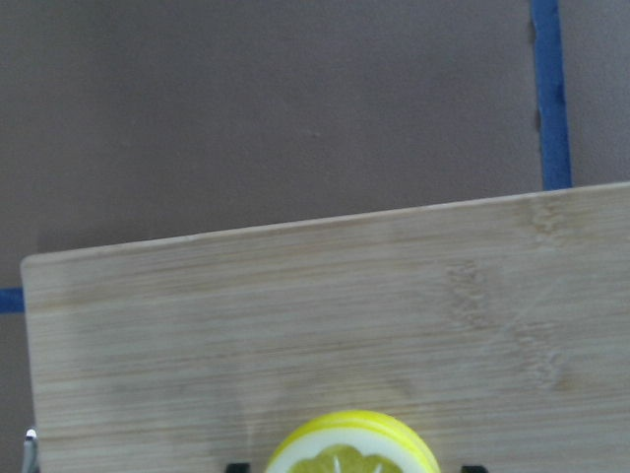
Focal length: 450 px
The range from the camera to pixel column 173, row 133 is 0.181 metres.
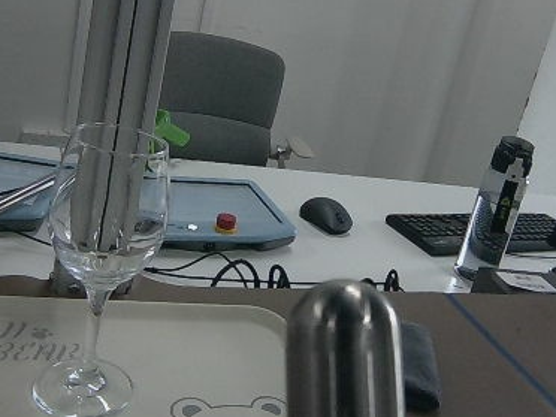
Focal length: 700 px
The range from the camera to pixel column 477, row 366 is 0.673 metres.
